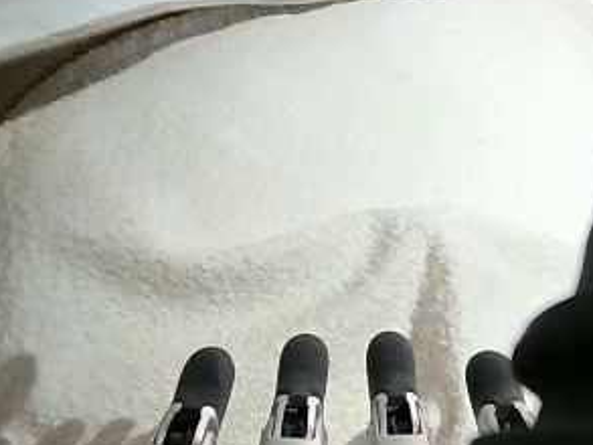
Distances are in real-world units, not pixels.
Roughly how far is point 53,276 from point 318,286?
0.126 meters

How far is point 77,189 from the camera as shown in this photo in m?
0.295

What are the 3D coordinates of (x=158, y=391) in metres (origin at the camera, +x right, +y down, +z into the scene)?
(-0.064, 0.079, 0.298)

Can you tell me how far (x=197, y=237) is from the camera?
31.2cm

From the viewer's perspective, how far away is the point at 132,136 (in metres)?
0.311

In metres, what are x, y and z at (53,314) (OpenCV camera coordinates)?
(-0.107, 0.040, 0.284)

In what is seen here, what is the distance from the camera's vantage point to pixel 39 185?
0.953ft

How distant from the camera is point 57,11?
317 mm

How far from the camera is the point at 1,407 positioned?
297mm

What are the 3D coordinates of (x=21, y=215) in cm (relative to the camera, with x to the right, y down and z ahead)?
(-12.2, -0.4, 28.6)

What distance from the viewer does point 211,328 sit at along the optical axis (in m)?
0.305

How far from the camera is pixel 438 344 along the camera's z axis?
0.317 meters

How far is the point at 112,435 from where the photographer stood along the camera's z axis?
301mm
